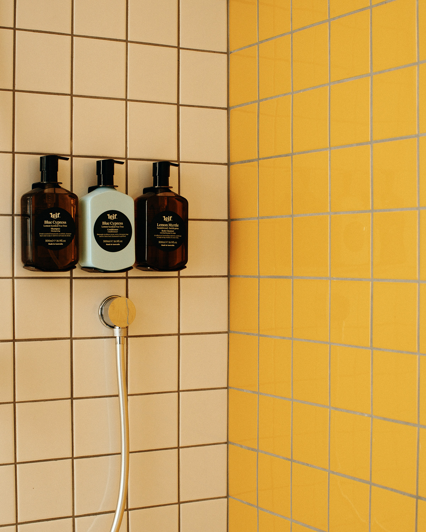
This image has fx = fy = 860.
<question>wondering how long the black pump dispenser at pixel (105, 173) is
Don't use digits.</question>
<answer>seven centimetres</answer>
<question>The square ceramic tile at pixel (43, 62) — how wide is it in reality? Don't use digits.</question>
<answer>ten centimetres</answer>
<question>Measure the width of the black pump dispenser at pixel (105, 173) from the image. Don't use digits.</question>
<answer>four centimetres</answer>
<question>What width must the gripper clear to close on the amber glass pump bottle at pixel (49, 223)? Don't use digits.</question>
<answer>nine centimetres</answer>
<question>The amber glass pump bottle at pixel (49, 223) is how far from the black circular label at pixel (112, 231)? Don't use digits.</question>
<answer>eleven centimetres</answer>
